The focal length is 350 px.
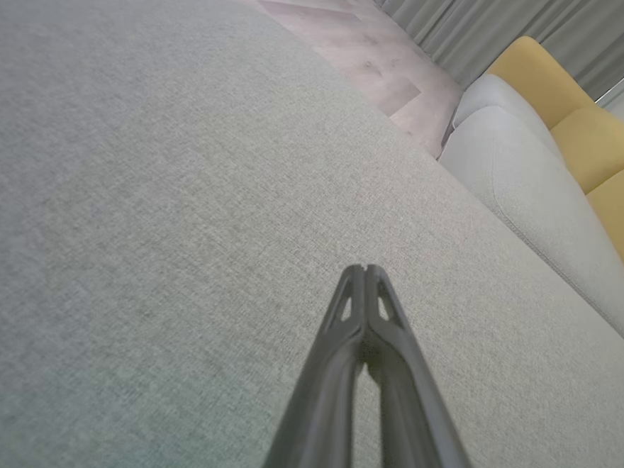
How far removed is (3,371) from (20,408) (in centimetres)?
1.2

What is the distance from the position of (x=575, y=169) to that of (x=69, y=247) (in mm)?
2003

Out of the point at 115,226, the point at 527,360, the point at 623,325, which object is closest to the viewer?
the point at 115,226

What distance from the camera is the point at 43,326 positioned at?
12.2 cm

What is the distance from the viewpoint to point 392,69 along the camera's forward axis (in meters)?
2.049

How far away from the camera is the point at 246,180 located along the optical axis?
0.200 meters

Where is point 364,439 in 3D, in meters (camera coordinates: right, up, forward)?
(0.022, -0.088, 0.142)

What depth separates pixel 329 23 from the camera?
1.879 metres

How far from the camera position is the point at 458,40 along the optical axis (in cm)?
304.2

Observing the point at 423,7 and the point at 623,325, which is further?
the point at 423,7

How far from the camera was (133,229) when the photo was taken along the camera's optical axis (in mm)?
153

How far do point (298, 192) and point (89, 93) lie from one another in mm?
113

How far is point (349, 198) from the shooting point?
236 mm

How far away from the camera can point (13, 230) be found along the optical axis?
0.438ft

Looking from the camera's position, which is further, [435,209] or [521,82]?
[521,82]

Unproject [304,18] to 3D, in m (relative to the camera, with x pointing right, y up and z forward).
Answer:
(-0.032, 1.024, 1.688)

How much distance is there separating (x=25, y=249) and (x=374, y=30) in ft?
9.089

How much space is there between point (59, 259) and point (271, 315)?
0.265 ft

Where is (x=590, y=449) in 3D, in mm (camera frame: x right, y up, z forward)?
(189, -149, 202)

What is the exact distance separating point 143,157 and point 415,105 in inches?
76.50

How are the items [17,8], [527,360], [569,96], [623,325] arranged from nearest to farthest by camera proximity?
[17,8] < [527,360] < [623,325] < [569,96]

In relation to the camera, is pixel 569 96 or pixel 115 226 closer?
pixel 115 226

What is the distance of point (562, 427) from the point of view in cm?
20.2
